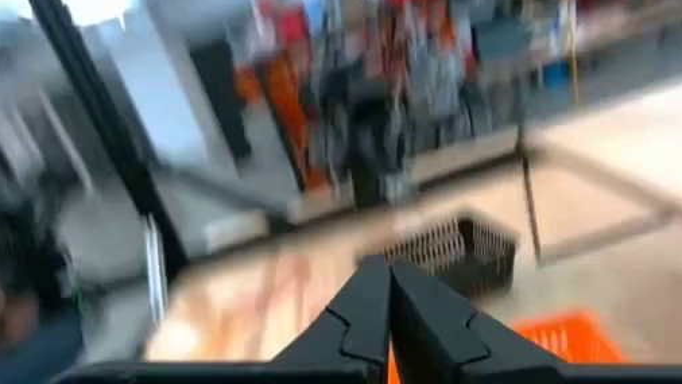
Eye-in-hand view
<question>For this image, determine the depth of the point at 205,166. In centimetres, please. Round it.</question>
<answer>Roughly 373 cm from the viewpoint.</answer>
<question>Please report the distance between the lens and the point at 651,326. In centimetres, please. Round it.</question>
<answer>Estimated at 35 cm.</answer>
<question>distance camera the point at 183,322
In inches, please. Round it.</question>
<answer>24 in, roughly.</answer>
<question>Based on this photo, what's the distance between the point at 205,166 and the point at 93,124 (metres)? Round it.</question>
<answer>Straight line: 3.16 m.</answer>
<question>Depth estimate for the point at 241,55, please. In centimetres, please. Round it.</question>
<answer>It's about 239 cm away.</answer>
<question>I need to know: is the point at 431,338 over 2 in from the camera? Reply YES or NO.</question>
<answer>YES</answer>
